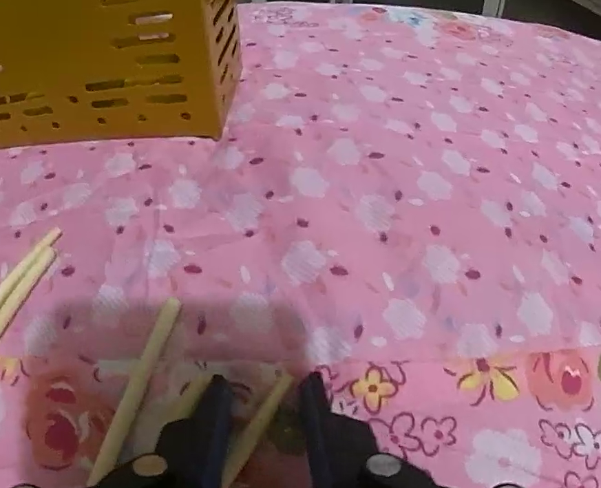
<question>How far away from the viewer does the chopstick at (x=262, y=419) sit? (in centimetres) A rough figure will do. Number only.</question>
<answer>12</answer>
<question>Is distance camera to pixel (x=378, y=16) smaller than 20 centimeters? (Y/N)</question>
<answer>N</answer>
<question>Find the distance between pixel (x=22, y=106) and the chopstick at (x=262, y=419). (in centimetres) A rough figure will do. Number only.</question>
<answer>20</answer>
